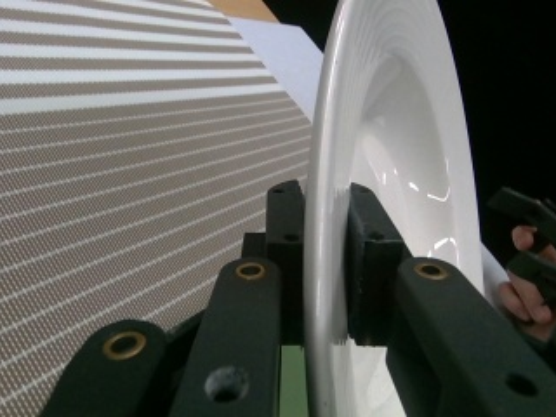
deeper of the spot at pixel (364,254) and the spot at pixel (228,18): spot at pixel (228,18)
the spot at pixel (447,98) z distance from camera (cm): 19.4
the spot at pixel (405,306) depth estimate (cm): 7.1
